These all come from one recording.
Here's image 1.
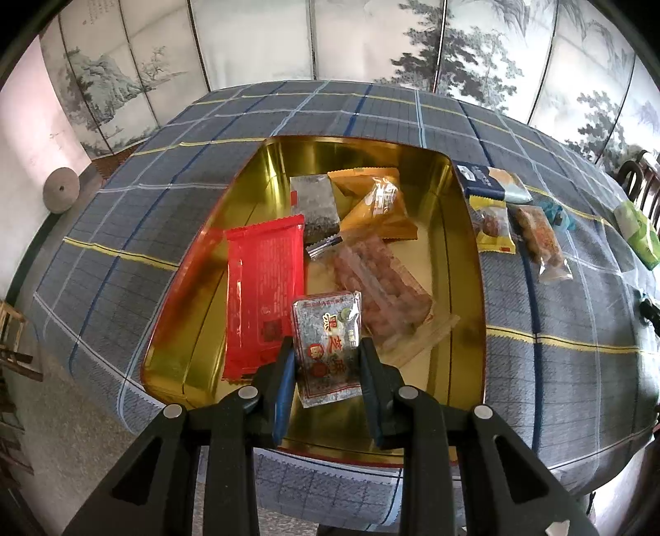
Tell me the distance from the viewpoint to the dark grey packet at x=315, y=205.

Estimated at 190 mm.

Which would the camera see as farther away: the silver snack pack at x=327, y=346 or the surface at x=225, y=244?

The surface at x=225, y=244 is more distant.

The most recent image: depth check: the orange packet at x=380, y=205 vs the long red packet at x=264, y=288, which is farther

The orange packet, I'd say.

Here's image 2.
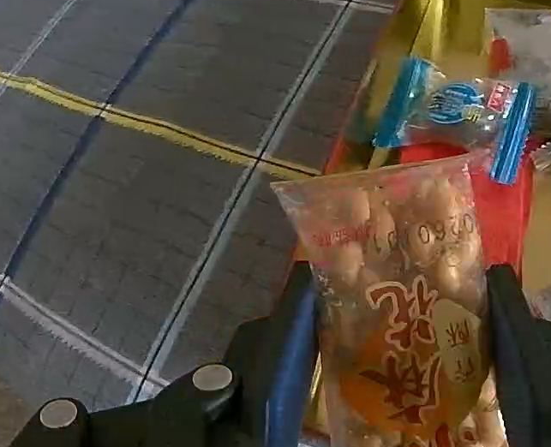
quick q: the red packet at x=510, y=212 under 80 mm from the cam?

No

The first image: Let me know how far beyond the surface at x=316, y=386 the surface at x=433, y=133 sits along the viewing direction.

By about 208 mm.

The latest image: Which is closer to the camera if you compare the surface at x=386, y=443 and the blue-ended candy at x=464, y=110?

I'd say the surface at x=386, y=443.

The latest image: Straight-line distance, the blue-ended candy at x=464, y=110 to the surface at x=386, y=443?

Close to 132 mm.

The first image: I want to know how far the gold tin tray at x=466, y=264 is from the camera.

Close to 151 mm.

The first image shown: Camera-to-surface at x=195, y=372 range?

It's about 151 mm away.

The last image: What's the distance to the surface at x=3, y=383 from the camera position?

About 233 mm.

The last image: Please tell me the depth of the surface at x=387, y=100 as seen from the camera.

About 216 mm from the camera.

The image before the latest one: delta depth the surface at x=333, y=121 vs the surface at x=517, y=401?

Depth difference is 204 mm.

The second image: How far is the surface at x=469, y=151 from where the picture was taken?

Approximately 191 mm.

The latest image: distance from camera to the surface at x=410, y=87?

That's 211 mm.

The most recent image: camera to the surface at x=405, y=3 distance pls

The camera is 209 mm from the surface at x=405, y=3.

